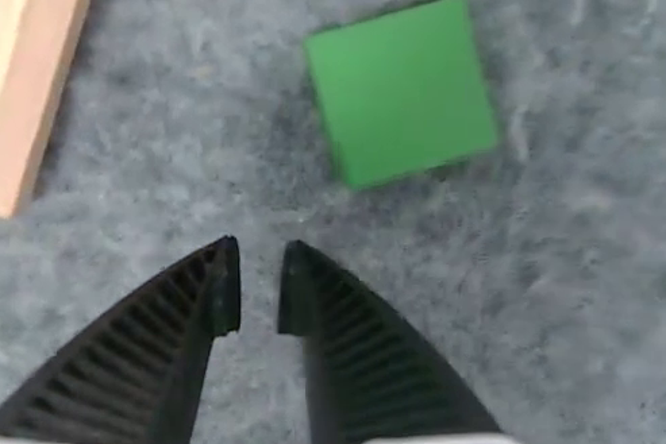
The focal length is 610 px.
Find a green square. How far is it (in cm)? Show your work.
Pixel: (397, 77)
Opposite edges: (323, 115), (480, 72)
Apparent size = √((480 - 323)² + (115 - 72)²) = 163 px
Real size ≈ 3.6 cm
Depth = focal length · real size / apparent size = 610 · 3.6 / 163 = 13.5 cm
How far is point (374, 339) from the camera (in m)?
0.099
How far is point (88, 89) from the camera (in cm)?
13.9
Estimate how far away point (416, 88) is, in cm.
13.3
